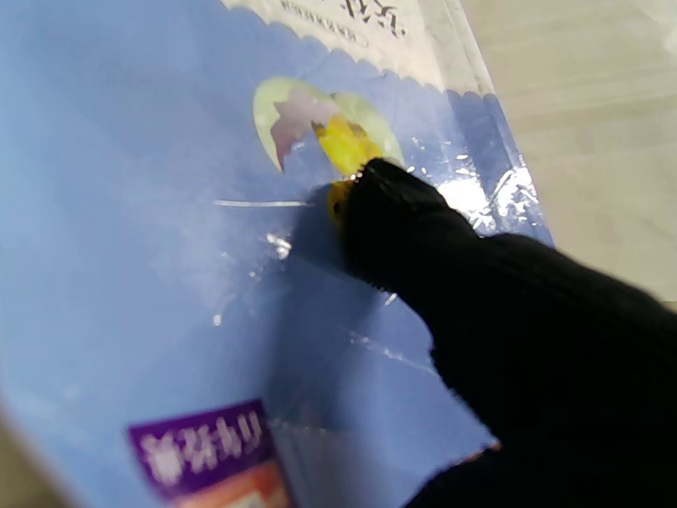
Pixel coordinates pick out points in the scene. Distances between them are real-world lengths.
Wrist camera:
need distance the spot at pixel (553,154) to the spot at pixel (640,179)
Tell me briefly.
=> Around 9.3 centimetres, point to point.
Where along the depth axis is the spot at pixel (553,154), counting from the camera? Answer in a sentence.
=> It's roughly 44.5 centimetres from the lens.
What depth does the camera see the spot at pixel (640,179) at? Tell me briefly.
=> 42.4 centimetres, roughly.
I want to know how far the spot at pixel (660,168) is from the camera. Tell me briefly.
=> 42.2 centimetres, roughly.
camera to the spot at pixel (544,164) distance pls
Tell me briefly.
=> 44.5 centimetres or so.
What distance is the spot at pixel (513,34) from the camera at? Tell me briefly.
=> Roughly 48.3 centimetres.
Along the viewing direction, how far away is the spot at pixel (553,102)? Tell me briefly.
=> 45.5 centimetres, roughly.
